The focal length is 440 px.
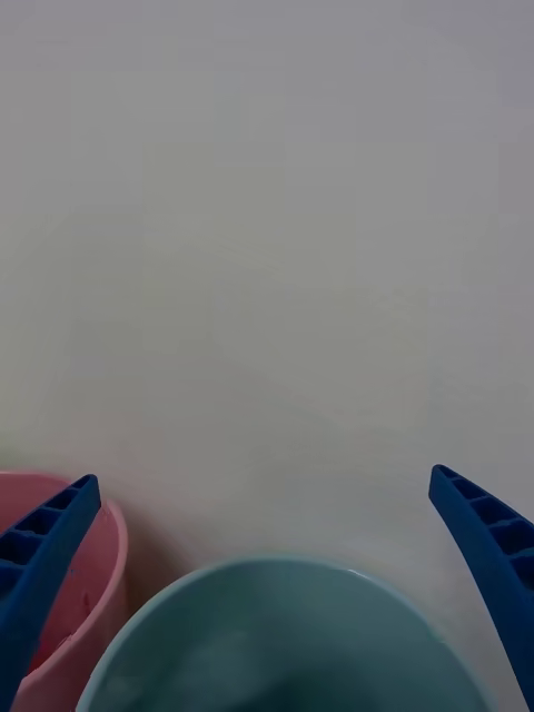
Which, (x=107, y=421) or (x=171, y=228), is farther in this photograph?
(x=107, y=421)

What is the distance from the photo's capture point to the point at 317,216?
0.203 metres

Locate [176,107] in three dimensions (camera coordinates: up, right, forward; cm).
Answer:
(12.1, -4.1, 20.9)

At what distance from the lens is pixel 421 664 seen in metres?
0.212

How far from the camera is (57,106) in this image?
0.228 m

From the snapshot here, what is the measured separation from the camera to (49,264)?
0.861 feet

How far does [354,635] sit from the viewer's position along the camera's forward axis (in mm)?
237

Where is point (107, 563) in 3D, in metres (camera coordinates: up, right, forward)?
(-0.132, -0.100, 0.280)

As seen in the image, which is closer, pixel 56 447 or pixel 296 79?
pixel 296 79

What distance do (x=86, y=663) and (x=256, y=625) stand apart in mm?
90

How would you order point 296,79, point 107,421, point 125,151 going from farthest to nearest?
point 107,421
point 125,151
point 296,79

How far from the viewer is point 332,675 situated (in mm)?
248

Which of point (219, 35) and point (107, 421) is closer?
point (219, 35)

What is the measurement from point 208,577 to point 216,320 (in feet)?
0.444

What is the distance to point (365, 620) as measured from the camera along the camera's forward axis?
0.232 meters

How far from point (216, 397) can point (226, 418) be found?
13mm

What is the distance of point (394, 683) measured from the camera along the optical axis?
226mm

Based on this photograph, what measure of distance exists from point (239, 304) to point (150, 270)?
54 millimetres

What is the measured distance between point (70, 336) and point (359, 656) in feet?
0.827

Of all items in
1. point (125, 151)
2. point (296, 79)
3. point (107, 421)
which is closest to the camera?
point (296, 79)

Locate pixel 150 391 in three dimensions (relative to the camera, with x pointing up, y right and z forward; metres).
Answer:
(-0.019, -0.067, 0.263)

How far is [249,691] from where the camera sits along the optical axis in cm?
24.5

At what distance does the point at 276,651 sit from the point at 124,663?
9.7 cm
